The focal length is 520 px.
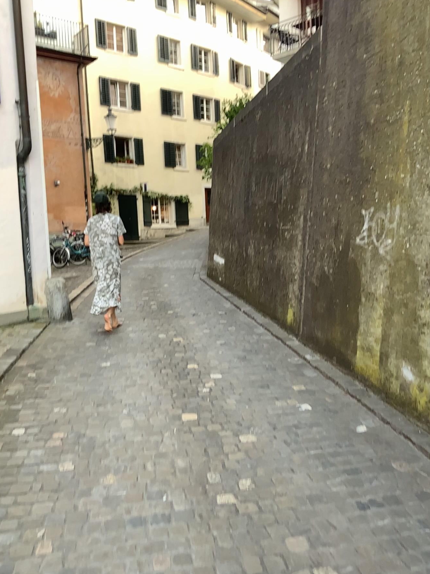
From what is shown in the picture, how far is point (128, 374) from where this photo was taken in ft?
14.9

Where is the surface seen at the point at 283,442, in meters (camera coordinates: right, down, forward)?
(0.43, 0.97, 3.24)

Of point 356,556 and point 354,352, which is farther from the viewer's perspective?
point 354,352

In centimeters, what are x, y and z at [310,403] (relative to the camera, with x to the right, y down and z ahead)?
(71, 86, 386)

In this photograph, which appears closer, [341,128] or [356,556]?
[356,556]

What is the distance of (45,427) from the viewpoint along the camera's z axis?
3439mm

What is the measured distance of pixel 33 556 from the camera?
2.21m

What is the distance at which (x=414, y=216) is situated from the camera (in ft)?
11.4

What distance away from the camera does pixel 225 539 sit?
2.31m

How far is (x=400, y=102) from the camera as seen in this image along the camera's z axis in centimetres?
371

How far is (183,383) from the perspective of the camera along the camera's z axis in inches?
169

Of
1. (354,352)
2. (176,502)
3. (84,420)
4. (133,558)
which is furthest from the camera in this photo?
(354,352)

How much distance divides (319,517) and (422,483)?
0.66 meters

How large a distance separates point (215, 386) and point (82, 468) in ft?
5.06

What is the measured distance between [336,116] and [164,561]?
13.1ft

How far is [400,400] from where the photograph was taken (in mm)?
3626

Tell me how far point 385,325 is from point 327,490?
1.52 meters

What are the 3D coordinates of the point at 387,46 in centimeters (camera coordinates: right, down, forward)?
(132, -183, 395)

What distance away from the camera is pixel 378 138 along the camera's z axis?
13.2ft

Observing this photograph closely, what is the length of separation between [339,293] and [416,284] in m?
1.22

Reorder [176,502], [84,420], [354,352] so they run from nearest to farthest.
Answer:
[176,502] < [84,420] < [354,352]

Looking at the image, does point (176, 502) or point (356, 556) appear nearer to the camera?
point (356, 556)

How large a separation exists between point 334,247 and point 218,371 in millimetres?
1548
